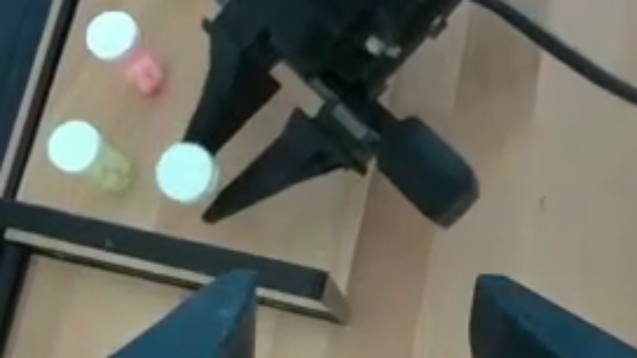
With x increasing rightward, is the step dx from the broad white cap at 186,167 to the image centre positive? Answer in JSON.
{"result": "yes"}
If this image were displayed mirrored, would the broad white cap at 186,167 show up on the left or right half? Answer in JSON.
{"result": "right"}
